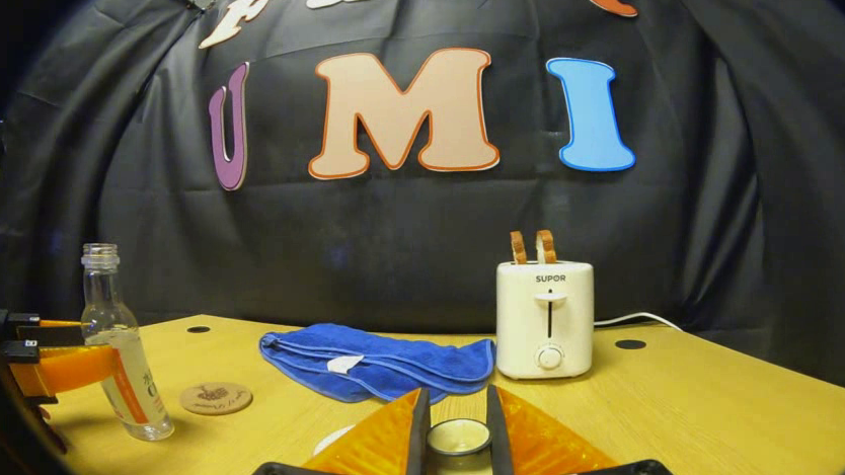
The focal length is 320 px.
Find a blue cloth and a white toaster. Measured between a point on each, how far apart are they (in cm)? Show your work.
Blue cloth: pixel (380, 364), depth: about 39.0 cm
White toaster: pixel (545, 318), depth: about 39.8 cm
Difference in the image plane: about 22.4 cm
Depth difference = 39.8 - 39.0 = 0.8 cm
Total distance = sqrt(difference in the image plane^2 + depth difference^2) = sqrt(22.4^2 + 0.8^2) = 22.4 cm
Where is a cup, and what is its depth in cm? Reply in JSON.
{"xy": [459, 472], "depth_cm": 8.8}
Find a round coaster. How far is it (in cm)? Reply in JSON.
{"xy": [216, 397], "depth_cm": 24.7}
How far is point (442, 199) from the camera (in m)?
0.612
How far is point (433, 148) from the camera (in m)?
0.599
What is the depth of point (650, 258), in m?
0.604
